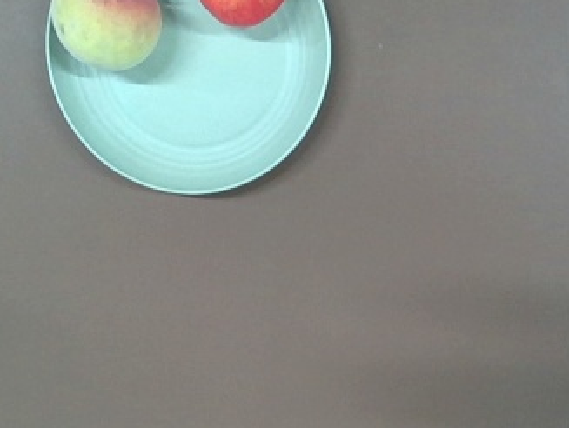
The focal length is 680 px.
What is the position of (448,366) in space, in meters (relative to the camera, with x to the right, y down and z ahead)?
(0.145, 0.135, 0.591)

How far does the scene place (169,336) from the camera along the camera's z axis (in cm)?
59.8

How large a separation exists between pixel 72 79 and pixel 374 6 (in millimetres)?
252

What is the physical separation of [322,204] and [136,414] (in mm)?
257

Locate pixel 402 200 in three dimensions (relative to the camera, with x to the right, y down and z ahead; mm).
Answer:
(100, -11, 571)

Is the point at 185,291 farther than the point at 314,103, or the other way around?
the point at 185,291

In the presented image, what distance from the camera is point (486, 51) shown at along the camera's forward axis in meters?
0.550

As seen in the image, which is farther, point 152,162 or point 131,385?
point 131,385

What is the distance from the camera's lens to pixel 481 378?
591mm

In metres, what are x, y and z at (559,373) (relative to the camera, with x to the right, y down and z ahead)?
(0.245, 0.142, 0.588)

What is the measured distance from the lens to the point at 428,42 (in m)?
0.551

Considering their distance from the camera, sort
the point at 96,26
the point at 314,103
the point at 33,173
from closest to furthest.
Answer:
the point at 96,26, the point at 314,103, the point at 33,173

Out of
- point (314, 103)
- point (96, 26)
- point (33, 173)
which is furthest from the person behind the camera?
point (33, 173)

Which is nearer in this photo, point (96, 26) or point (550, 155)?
point (96, 26)

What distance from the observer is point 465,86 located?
0.555 m

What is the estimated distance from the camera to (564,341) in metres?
0.583

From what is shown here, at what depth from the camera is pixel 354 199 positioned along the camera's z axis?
22.55 inches

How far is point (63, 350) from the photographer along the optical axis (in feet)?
1.982

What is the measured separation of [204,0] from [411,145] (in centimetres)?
20.3

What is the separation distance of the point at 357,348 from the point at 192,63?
282mm

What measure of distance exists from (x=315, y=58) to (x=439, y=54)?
0.102 m

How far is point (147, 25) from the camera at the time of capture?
50.6 cm

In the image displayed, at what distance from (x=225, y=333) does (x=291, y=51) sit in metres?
0.248
